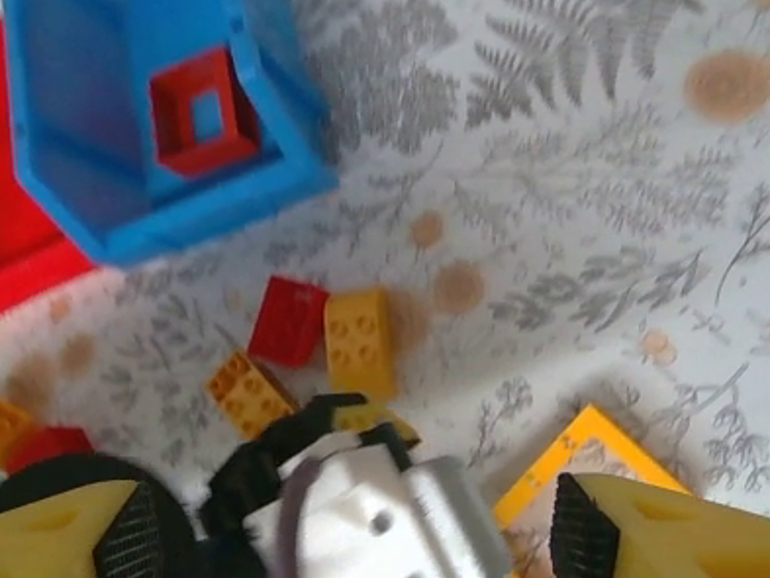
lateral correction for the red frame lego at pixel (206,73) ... left
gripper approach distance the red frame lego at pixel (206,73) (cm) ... 42.8
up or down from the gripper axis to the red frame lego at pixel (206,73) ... down
